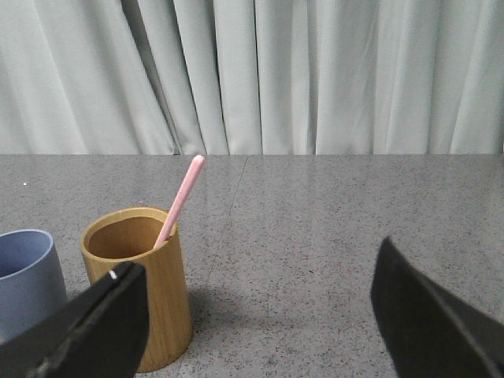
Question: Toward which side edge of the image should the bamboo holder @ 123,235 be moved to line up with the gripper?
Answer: right

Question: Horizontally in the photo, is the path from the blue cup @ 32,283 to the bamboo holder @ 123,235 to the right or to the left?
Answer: right

